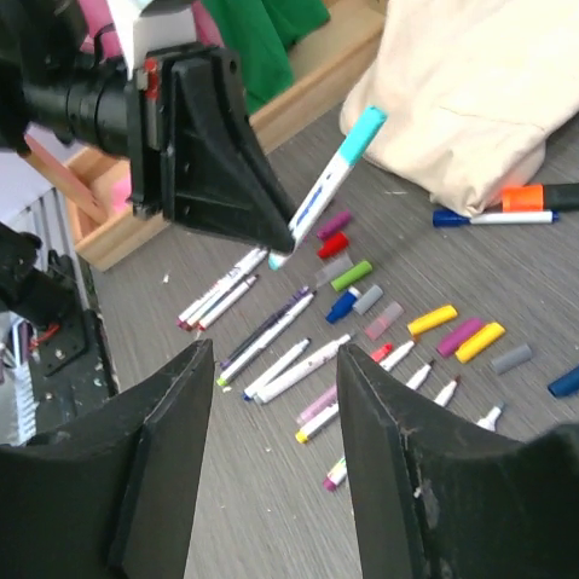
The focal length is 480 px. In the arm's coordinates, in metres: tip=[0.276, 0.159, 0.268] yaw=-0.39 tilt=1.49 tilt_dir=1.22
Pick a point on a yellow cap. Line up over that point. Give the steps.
Yellow cap: at (493, 330)
Going straight down, the gripper lands at: (410, 505)
Gap right in the image ≈ 0.087 m
Gap up in the image ≈ 0.121 m
Image right, in the arm's axes = (cos(yaw), sin(yaw)) = (cos(-0.39), sin(-0.39)) = (0.925, -0.380)
Image up, in the arm's axes = (-sin(yaw), cos(yaw)) = (0.380, 0.925)
Move = gap right × image right + gap up × image up = 0.087 × (0.925, -0.380) + 0.121 × (0.380, 0.925) = (0.126, 0.079) m
New position = tip + move = (0.276, 0.159) + (0.126, 0.079) = (0.402, 0.238) m
Length of the move = √(0.126² + 0.079²) = 0.149 m
Lined up already (within 0.02 m)? 0.149 ≥ 0.02, so no
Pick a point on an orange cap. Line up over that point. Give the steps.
Orange cap: at (525, 198)
Going straight down, the gripper lands at: (410, 505)
Gap right in the image ≈ 0.142 m
Gap up in the image ≈ 0.239 m
Image right, in the arm's axes = (cos(yaw), sin(yaw)) = (cos(-0.39), sin(-0.39)) = (0.925, -0.380)
Image up, in the arm's axes = (-sin(yaw), cos(yaw)) = (0.380, 0.925)
Move = gap right × image right + gap up × image up = 0.142 × (0.925, -0.380) + 0.239 × (0.380, 0.925) = (0.222, 0.167) m
New position = tip + move = (0.276, 0.159) + (0.222, 0.167) = (0.498, 0.326) m
Length of the move = √(0.222² + 0.167²) = 0.278 m
Lined up already (within 0.02 m)? 0.278 ≥ 0.02, so no
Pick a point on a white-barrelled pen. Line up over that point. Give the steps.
White-barrelled pen: at (300, 348)
Going straight down, the gripper lands at: (410, 505)
Gap right in the image ≈ -0.082 m
Gap up in the image ≈ 0.144 m
Image right, in the arm's axes = (cos(yaw), sin(yaw)) = (cos(-0.39), sin(-0.39)) = (0.925, -0.380)
Image up, in the arm's axes = (-sin(yaw), cos(yaw)) = (0.380, 0.925)
Move = gap right × image right + gap up × image up = -0.082 × (0.925, -0.380) + 0.144 × (0.380, 0.925) = (-0.021, 0.164) m
New position = tip + move = (0.276, 0.159) + (-0.021, 0.164) = (0.255, 0.323) m
Length of the move = √((-0.021)² + 0.164²) = 0.165 m
Lined up already (within 0.02 m)? 0.165 ≥ 0.02, so no
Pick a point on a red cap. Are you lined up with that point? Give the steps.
Red cap: at (337, 243)
Going straight down, the gripper lands at: (410, 505)
Gap right in the image ≈ -0.035 m
Gap up in the image ≈ 0.253 m
Image right, in the arm's axes = (cos(yaw), sin(yaw)) = (cos(-0.39), sin(-0.39)) = (0.925, -0.380)
Image up, in the arm's axes = (-sin(yaw), cos(yaw)) = (0.380, 0.925)
Move = gap right × image right + gap up × image up = -0.035 × (0.925, -0.380) + 0.253 × (0.380, 0.925) = (0.064, 0.247) m
New position = tip + move = (0.276, 0.159) + (0.064, 0.247) = (0.340, 0.406) m
Length of the move = √(0.064² + 0.247²) = 0.255 m
Lined up (within 0.02 m)? 0.255 ≥ 0.02, so no
